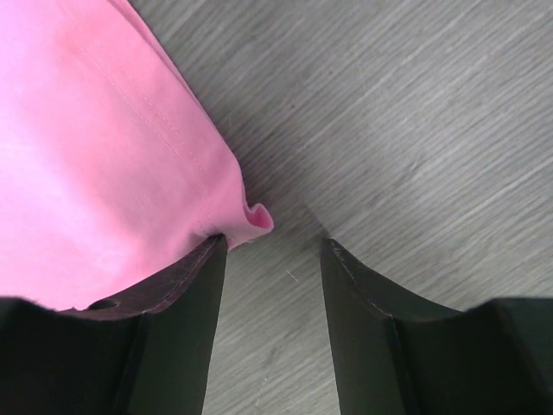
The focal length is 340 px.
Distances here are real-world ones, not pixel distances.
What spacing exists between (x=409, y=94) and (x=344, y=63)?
0.092ft

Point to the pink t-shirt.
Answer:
[86,173]

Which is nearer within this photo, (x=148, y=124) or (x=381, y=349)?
(x=381, y=349)

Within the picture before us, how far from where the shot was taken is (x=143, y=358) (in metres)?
0.061

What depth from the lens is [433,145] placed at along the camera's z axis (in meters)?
0.135

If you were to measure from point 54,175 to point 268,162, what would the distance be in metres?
0.091

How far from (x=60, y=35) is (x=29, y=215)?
0.257ft

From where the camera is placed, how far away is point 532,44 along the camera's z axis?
12.3 centimetres

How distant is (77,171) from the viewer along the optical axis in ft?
0.467

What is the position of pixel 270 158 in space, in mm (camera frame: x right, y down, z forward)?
(-3, -20, 139)

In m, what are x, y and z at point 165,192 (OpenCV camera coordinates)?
(-0.048, -0.006, 0.145)

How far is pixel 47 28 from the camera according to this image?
126 mm

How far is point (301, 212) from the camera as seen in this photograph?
0.146 meters

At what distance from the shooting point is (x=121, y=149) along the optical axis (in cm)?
14.0

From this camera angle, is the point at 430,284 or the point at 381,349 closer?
the point at 381,349

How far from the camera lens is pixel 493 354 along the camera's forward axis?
3.7 centimetres

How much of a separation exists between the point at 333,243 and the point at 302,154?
3.8 centimetres
